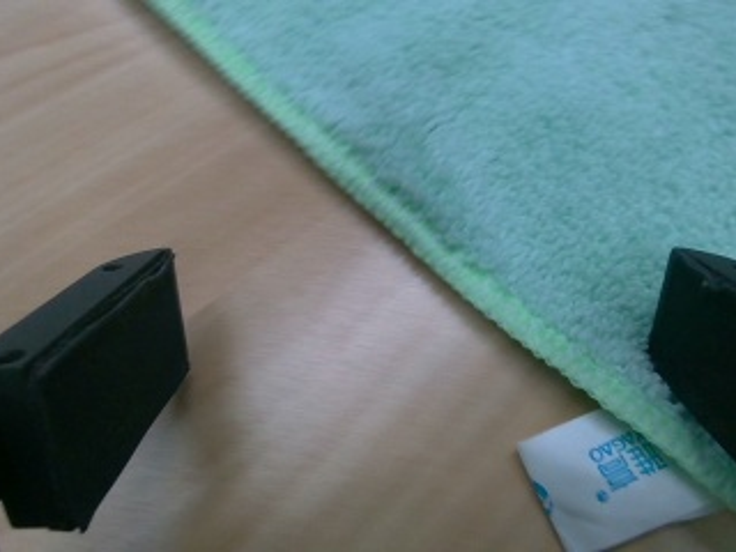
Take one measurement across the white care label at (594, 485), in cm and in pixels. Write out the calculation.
Physical size ≈ 2.2 cm
Endpoints: (543, 508), (661, 457)
Size in the image = sqrt((661 - 543)^2 + (508 - 457)^2) = 129 px
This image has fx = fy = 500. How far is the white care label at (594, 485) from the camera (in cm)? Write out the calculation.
Distance = focal length * physical size / size in the image = 500 * 2.2 / 129 = 8.5 cm
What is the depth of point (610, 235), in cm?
9.8
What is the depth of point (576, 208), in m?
0.101
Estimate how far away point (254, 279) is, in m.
0.106
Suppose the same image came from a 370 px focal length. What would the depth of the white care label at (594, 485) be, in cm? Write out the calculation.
Distance = focal length * physical size / size in the image = 370 * 2.2 / 129 = 6.3 cm
